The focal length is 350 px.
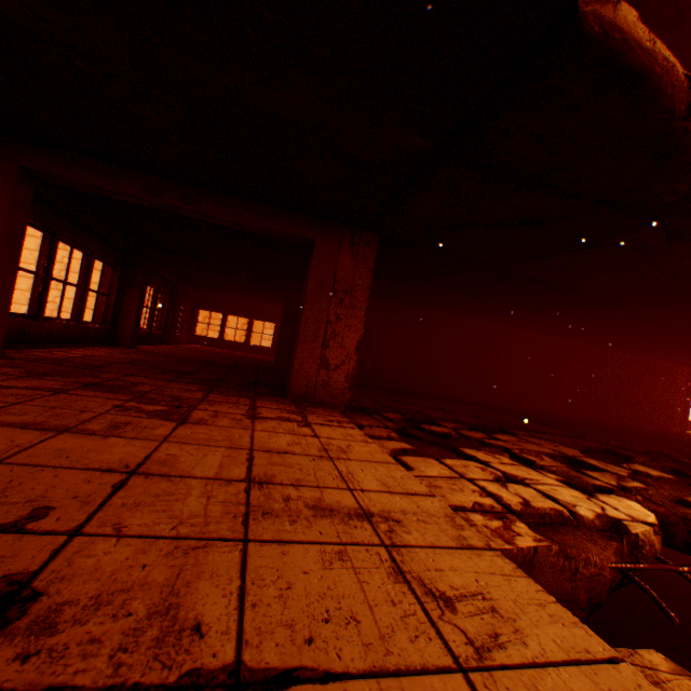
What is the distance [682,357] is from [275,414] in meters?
14.7

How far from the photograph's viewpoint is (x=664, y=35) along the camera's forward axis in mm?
4641

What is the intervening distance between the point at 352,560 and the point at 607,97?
3.02m

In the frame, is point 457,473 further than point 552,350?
No

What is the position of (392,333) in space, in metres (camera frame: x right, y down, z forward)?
(1.45, -0.38, 10.69)

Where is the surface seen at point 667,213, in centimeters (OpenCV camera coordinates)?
(329, -135, 353)

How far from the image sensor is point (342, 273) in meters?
5.15

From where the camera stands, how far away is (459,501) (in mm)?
2314

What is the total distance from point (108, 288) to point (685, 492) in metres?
11.5

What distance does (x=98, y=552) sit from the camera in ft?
3.55

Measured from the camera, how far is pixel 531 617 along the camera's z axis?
3.70 ft

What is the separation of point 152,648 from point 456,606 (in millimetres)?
877

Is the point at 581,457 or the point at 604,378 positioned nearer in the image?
the point at 581,457

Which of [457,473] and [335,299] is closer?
[457,473]

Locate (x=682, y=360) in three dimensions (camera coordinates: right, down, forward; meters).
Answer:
(12.00, 0.52, 12.29)

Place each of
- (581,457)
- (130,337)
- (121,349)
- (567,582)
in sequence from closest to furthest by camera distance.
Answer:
(567,582), (581,457), (121,349), (130,337)

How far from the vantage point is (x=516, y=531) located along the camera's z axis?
200cm

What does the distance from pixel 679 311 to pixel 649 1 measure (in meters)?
5.10

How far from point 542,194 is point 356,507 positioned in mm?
3494

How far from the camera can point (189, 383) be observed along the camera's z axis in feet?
15.6

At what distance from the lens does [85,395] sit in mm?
3074

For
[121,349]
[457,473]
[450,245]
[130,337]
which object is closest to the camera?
[457,473]

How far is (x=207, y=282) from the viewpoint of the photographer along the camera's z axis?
13.3 metres
